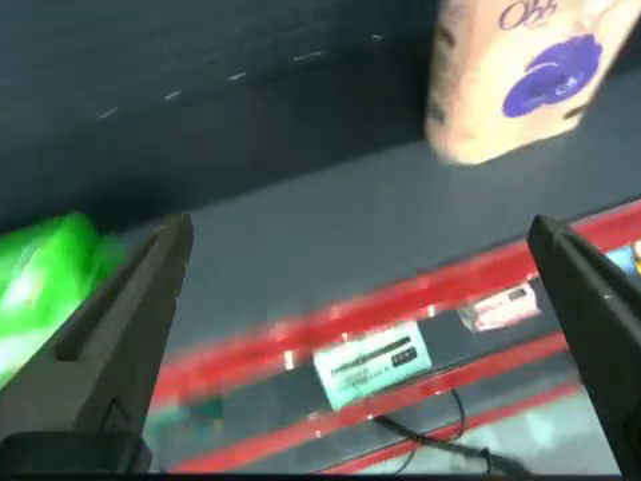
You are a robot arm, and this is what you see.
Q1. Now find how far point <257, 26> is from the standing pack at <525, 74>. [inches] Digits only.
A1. 11.3

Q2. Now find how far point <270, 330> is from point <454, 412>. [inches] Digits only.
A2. 32.9

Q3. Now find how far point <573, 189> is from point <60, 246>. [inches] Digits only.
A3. 15.8

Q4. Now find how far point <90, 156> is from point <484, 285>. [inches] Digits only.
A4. 17.3

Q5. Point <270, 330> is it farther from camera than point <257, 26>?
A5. Nope

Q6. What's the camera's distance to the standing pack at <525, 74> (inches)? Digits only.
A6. 12.5

